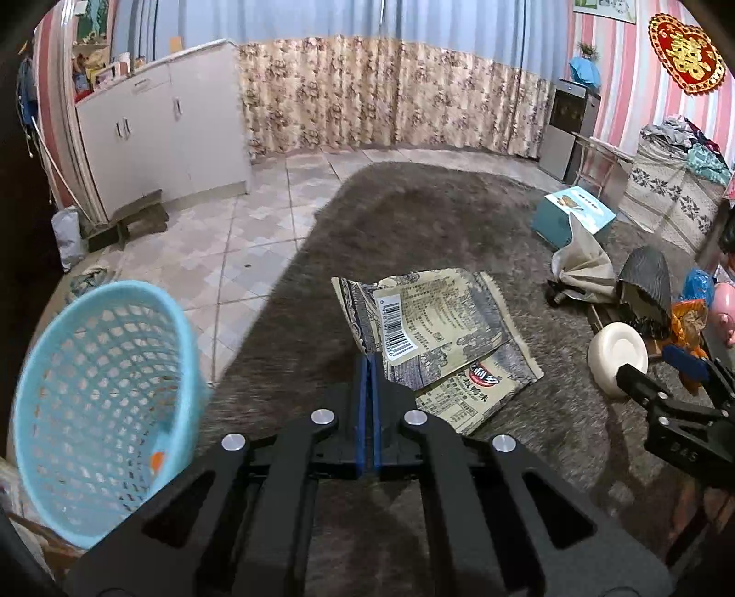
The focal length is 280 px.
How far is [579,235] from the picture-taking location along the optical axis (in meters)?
0.204

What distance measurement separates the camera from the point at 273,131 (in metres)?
1.770

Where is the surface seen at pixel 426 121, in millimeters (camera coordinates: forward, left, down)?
(2021, -498, -1417)

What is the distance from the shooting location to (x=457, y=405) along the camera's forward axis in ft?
0.444

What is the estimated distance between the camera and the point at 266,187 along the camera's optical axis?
1.514 metres

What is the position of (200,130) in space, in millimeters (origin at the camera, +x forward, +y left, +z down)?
(1120, 869, -847)

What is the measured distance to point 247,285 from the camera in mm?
932

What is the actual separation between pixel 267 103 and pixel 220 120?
656 millimetres

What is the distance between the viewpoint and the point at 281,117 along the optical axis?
1.718 meters

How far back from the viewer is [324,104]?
5.693 ft

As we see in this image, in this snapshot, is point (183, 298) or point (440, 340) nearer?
point (440, 340)

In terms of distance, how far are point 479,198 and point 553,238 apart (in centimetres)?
10.3

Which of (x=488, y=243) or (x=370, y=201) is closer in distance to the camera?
(x=488, y=243)

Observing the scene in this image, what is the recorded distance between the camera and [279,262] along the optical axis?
102.2 centimetres

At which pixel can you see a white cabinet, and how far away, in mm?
(166, 129), 1018 mm

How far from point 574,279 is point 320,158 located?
2.011 m

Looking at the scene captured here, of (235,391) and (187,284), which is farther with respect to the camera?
(187,284)

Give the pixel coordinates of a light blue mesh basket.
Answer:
(101,404)

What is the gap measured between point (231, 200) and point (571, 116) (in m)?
2.862

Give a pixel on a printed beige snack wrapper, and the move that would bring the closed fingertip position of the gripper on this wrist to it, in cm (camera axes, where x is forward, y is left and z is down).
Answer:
[437,331], offset (2.4, -3.9, -1.3)
